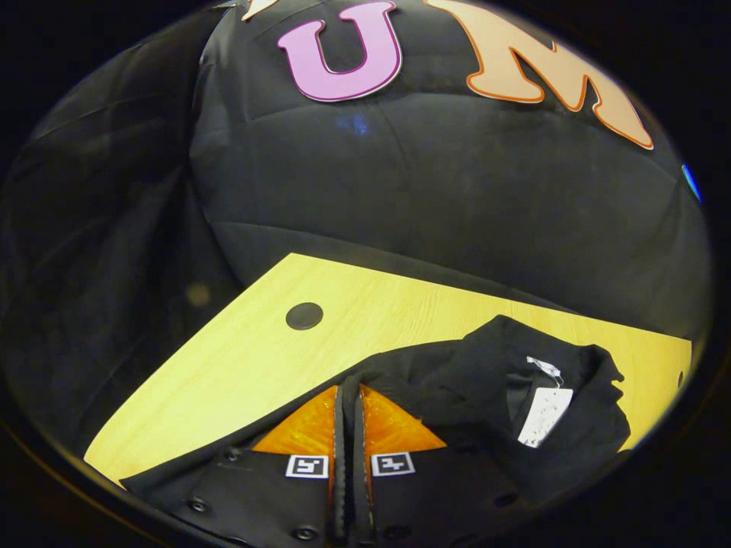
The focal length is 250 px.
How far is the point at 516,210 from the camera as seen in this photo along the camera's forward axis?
33.2 centimetres

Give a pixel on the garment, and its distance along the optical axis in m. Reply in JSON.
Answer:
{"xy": [469, 380], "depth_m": 0.212}

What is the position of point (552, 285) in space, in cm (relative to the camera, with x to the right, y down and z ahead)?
(32.9, 1.1, 34.9)

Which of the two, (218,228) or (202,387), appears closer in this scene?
(202,387)

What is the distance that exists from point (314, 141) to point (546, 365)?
0.56 m

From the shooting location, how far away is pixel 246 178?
56.6 centimetres

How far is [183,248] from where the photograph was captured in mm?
639

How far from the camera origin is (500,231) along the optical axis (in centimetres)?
36.4

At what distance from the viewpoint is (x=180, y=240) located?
62.2cm

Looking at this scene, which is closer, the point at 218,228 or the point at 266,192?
the point at 266,192

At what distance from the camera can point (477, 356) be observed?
0.769ft

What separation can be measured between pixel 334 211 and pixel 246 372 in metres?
0.40

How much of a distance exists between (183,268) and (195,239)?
116 millimetres

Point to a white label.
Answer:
(545, 414)

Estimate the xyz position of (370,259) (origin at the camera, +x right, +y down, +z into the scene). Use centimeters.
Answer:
(1.1, -3.7, 53.3)

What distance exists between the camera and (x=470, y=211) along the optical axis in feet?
1.23

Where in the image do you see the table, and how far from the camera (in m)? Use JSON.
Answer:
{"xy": [256, 358], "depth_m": 0.249}

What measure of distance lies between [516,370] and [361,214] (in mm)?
404

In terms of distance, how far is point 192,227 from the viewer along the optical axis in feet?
2.16

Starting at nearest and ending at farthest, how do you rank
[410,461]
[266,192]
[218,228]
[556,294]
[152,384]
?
[410,461], [152,384], [556,294], [266,192], [218,228]
